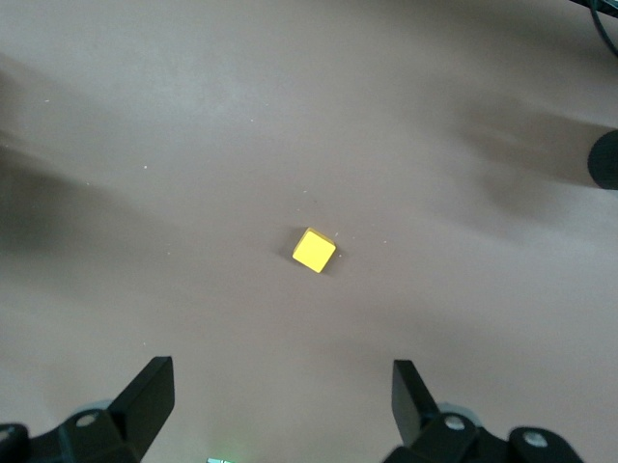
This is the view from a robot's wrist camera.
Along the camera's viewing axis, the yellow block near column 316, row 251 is 57.8 cm out.
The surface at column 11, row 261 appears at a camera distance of 64.4 cm.
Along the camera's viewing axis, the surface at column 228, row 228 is 62.6 cm out.
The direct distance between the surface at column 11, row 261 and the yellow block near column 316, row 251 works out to 53.4 cm.
